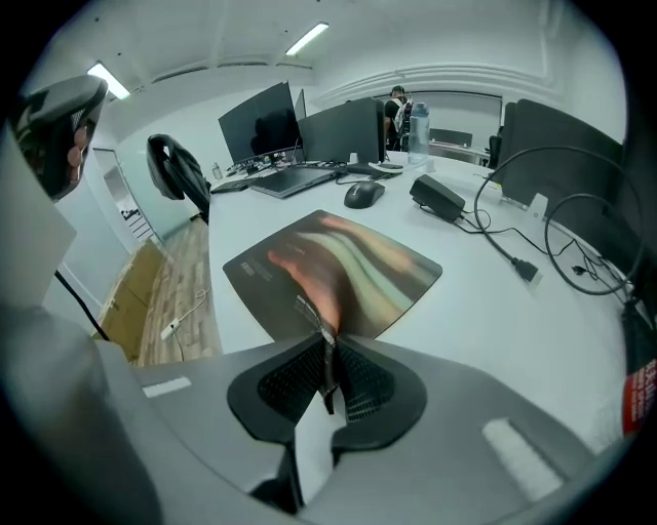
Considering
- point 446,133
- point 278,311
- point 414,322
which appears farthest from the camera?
point 446,133

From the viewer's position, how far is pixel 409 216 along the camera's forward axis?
238 mm

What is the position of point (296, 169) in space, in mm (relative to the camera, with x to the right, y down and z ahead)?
(-140, -377, 584)

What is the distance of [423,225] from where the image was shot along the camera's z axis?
21.5 cm

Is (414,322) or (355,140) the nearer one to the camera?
(414,322)

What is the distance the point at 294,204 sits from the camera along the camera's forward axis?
1.131 feet

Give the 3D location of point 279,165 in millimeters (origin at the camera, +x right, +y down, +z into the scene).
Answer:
(-340, -642, 929)

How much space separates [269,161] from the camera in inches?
38.10

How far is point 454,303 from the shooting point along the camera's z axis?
119 millimetres

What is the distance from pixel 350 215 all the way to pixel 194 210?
4263 millimetres

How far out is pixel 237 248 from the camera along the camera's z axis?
0.240 m

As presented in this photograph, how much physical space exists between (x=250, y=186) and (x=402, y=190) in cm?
55.3

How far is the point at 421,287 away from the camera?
0.137 m

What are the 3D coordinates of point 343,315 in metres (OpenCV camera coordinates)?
(0.012, 0.048, 0.129)

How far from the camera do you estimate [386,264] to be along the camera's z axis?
0.166 meters

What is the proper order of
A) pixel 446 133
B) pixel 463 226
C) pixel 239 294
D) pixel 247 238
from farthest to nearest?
pixel 446 133 > pixel 247 238 > pixel 463 226 > pixel 239 294

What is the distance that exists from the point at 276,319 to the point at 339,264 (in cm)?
8.9

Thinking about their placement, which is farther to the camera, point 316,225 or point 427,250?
point 316,225

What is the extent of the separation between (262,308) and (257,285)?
0.114 ft

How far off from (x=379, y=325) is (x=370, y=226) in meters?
0.158

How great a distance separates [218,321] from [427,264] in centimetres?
23.7

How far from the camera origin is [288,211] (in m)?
0.317

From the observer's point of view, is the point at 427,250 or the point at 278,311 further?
the point at 427,250
